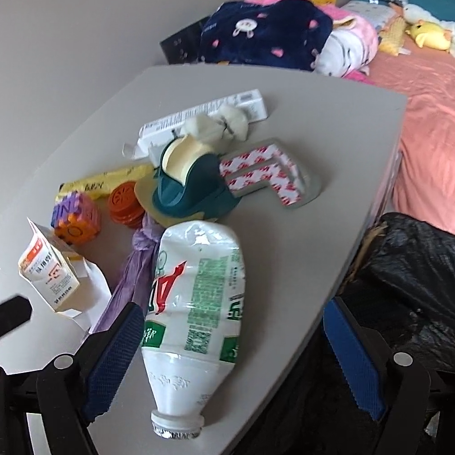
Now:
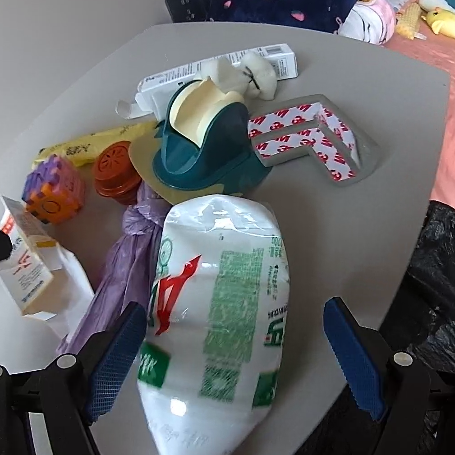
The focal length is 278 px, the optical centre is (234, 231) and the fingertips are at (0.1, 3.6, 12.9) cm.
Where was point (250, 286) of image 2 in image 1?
[218, 280]
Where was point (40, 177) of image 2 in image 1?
[65, 209]
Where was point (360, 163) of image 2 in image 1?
[304, 190]
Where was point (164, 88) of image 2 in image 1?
[158, 138]
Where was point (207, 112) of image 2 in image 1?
[188, 160]
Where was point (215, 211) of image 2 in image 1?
[196, 232]
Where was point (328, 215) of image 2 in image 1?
[281, 231]
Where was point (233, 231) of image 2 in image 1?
[208, 245]
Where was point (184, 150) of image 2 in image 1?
[173, 188]
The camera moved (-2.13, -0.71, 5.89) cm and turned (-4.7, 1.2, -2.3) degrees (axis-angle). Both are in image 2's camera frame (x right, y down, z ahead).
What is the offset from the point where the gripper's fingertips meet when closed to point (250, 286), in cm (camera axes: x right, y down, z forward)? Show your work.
In image 1: (218, 280)
Lens distortion: small
With the camera's turn undone = (218, 280) rotated by (4.7, -1.2, 2.3) degrees = (211, 256)
Shift in x = 211 - 250 = -39 px
Pixels from centre = 211 - 234 = -23 px
Depth = (focal length · move right - pixels from centre · move ahead) / shift = (278 · (-2.13) - (-23) · 5.89) / (-39) = (-592.14 - (-135.47)) / (-39) = -456.67 / (-39) = 11.7 cm
Right of the camera = (x - centre x) · depth / focal length = (250 - 234) · 11.7 / 278 = 0.7 cm
Down from the camera = (y - centre y) · depth / focal length = (286 - 231) · 11.7 / 278 = 2.3 cm
From the fingertips = (right, down, depth) - fingertips = (0.7, 2.3, 11.7) - (0.1, 3.6, 12.9) = (0.6, -1.3, -1.2) cm
Between the fingers? maybe
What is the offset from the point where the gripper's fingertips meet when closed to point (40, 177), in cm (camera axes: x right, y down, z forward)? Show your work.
In image 1: (65, 209)
Lens distortion: too large to triangulate
Depth ≈ 17.4 cm
Right of the camera ≈ -15.0 cm
Down from the camera ≈ -4.2 cm
From the fingertips = (right, down, depth) - fingertips = (-15.0, -4.2, 17.4) - (0.1, 3.6, 12.9) = (-15.1, -7.8, 4.5) cm
Between the fingers? no
